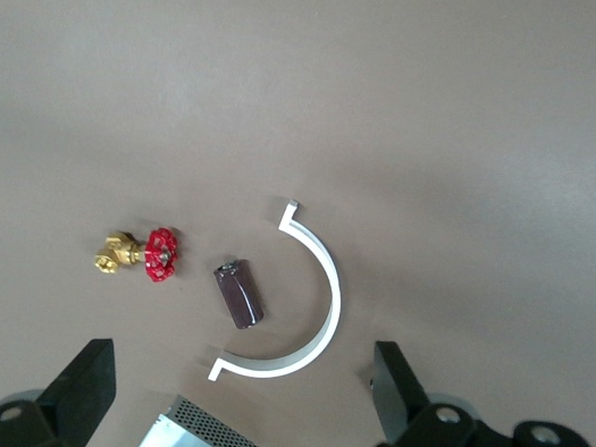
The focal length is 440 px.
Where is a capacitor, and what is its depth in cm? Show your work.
Position in the image: (238, 295)
Opposite edges: (228, 262), (251, 326)
Size in pixels = sqrt((251 - 228)**2 + (326 - 262)**2) = 68 px
True size ~ 6.6 cm
Depth = focal length * true size / size in pixels = 440 * 6.6 / 68 = 42.7 cm
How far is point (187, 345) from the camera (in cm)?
46.4
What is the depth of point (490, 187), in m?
0.405
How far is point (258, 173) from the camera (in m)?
0.427
